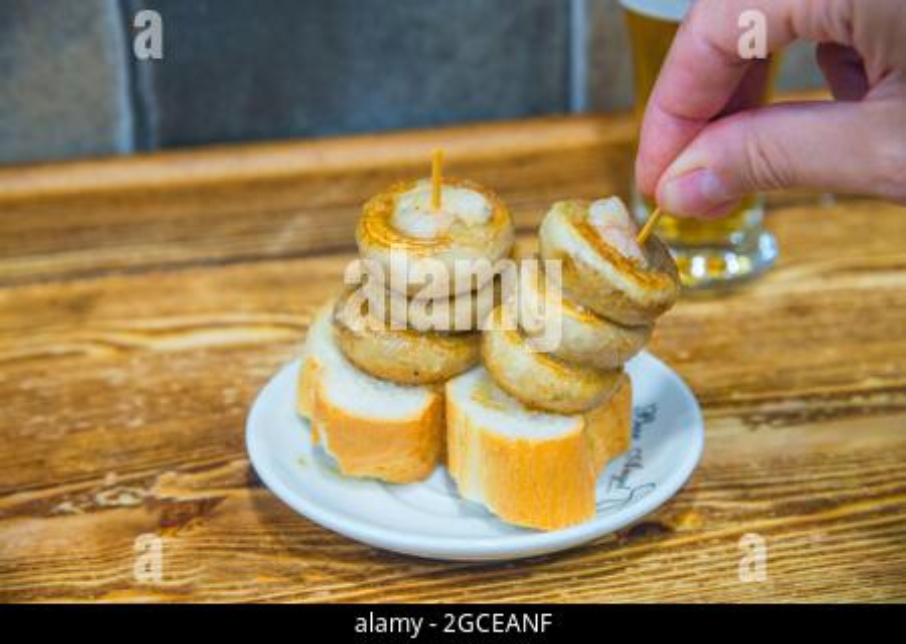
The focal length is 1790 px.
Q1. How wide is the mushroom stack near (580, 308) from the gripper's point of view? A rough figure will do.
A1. ~2 in

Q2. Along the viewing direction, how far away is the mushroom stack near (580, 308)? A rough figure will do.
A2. ~23 in

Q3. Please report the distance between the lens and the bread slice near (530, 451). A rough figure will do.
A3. ~23 in

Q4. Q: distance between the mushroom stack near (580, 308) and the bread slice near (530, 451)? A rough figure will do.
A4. ~2 in

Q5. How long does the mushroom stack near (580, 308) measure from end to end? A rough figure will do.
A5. ~3 in

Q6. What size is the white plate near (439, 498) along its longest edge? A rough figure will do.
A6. ~6 in

